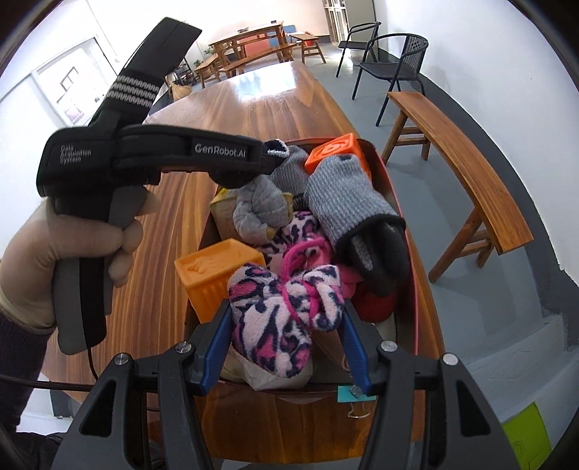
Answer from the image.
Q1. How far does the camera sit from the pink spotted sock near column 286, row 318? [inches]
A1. 3.8

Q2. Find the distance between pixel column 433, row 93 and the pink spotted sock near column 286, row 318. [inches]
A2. 90.6

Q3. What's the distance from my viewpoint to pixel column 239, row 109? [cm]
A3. 44.6

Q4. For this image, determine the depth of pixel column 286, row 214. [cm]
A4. 18.1

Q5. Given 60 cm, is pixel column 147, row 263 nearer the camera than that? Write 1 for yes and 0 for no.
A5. 1

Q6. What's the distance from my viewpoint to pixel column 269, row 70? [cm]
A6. 57.6

